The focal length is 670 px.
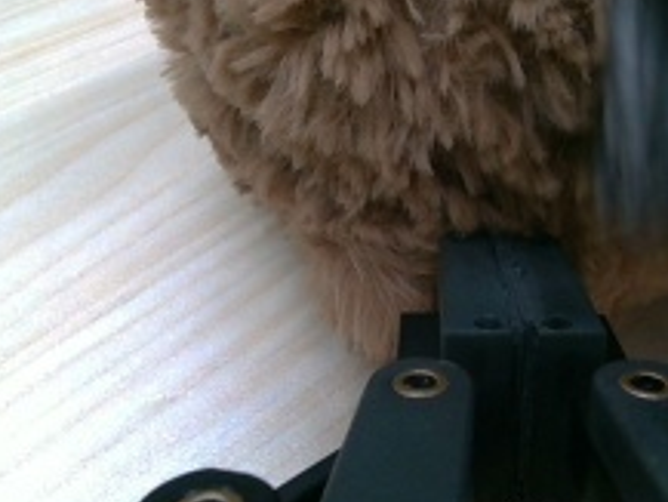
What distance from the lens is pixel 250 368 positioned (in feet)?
0.43

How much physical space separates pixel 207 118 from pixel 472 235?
52 mm

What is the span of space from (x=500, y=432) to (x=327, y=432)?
51 millimetres

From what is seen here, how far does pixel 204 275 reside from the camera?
0.483 feet

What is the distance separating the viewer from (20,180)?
0.553 feet

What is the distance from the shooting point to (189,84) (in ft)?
0.40

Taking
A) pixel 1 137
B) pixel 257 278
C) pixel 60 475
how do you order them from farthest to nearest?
pixel 1 137 > pixel 257 278 > pixel 60 475

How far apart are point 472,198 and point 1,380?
9.6 centimetres

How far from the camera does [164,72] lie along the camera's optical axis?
193 millimetres

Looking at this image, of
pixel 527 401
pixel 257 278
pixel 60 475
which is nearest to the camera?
pixel 527 401

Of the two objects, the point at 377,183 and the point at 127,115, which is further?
the point at 127,115

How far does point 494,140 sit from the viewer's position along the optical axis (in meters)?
0.09

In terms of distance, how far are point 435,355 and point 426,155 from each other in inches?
1.07

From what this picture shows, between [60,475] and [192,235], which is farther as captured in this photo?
[192,235]

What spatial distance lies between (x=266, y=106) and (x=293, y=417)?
58 mm

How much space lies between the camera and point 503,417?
3.00 inches

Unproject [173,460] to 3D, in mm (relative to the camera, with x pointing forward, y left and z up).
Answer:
(122, 27, -36)

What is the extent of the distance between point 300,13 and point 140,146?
0.314 ft

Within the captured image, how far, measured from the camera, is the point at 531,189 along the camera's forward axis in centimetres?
9.2

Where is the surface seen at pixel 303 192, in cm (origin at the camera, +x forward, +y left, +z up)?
(10.2, 0.4, 0.9)

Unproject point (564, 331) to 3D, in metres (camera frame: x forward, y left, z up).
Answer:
(0.074, -0.026, -0.009)

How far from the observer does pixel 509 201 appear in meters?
0.09
